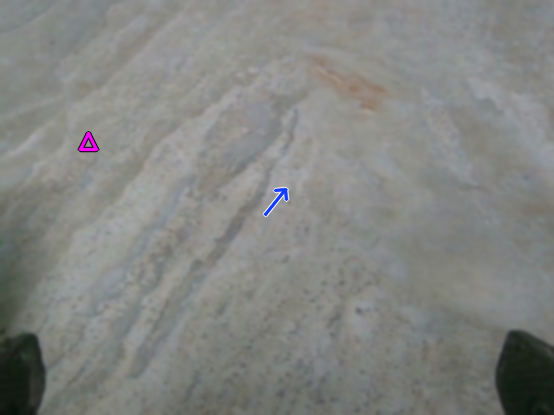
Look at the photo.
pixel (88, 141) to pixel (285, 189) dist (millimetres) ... 95
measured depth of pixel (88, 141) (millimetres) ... 208
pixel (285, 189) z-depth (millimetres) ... 182
